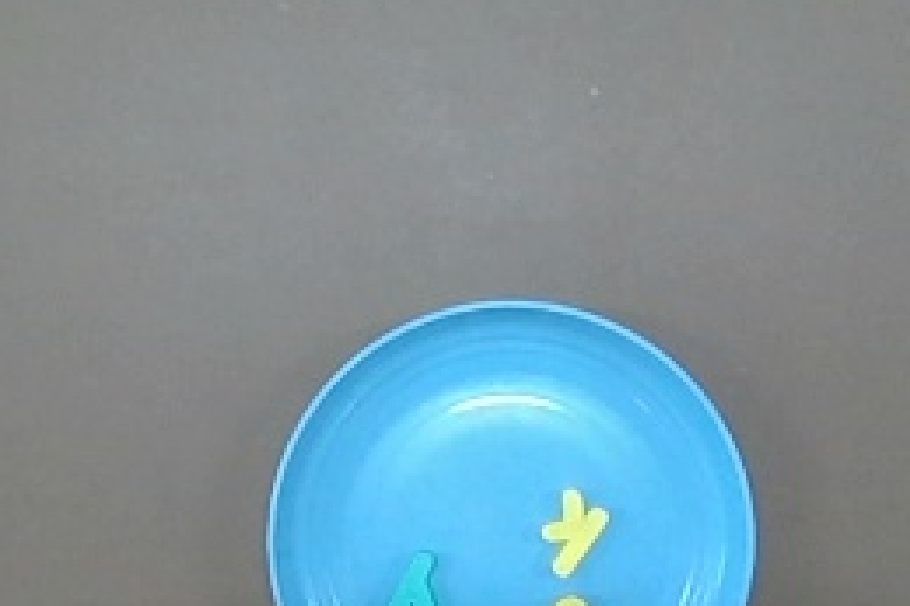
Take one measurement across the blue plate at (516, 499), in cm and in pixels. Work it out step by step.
Real size ≈ 19.6 cm
Edges: (271, 541), (754, 541)
Size in the image = 754 - 271 = 483 px
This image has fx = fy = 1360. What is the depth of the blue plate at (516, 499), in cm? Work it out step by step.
Distance = focal length * real size / size in the image = 1360 * 19.6 / 483 = 55.2 cm
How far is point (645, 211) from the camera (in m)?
0.562
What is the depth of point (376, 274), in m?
0.565
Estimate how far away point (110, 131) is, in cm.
56.1
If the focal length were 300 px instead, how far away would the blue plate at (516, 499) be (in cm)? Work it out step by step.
Distance = focal length * real size / size in the image = 300 * 19.6 / 483 = 12.2 cm
